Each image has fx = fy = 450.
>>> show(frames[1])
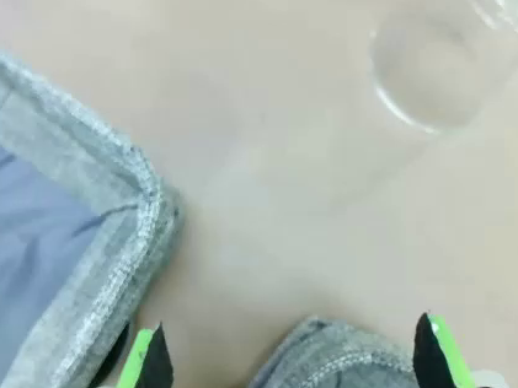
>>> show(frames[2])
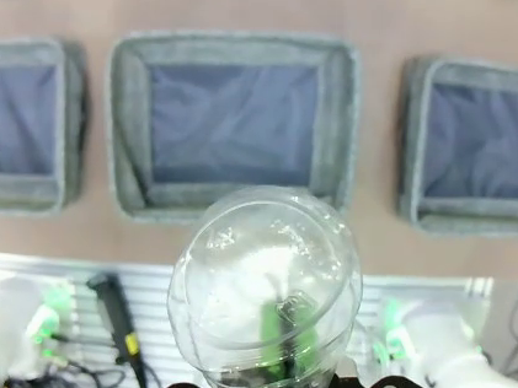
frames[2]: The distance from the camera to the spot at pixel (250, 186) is 598 mm.
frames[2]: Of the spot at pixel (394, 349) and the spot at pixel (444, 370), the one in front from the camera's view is the spot at pixel (444, 370).
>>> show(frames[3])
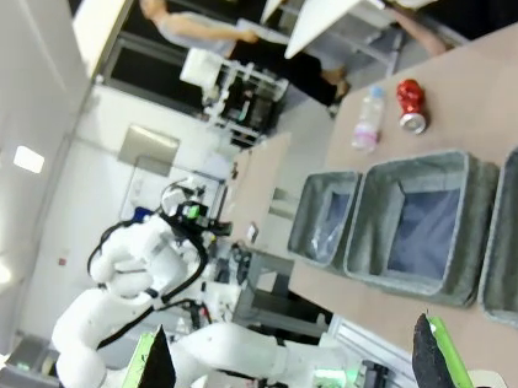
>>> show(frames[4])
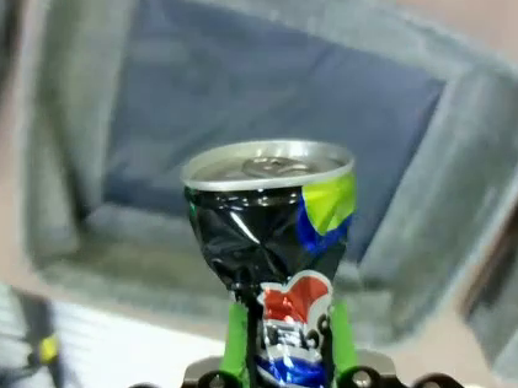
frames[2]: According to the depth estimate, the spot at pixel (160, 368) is 846 mm from the camera.
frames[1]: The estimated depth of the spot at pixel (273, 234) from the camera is 254 mm.
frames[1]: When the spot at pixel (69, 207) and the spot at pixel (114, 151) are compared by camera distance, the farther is the spot at pixel (69, 207).
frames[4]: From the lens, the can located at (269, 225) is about 113 mm away.
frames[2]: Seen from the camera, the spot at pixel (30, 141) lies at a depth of 577 mm.
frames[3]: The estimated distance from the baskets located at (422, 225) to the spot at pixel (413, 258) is 62 mm.
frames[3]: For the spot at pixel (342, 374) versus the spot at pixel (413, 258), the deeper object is the spot at pixel (342, 374).
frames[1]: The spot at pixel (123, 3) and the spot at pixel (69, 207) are 138 mm apart.
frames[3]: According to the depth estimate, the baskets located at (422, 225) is 779 mm from the camera.
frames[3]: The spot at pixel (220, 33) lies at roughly 3369 mm from the camera.
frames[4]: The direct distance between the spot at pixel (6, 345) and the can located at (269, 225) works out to 632 mm.
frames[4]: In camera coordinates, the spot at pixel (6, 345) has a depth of 573 mm.
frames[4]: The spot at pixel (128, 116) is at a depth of 299 mm.
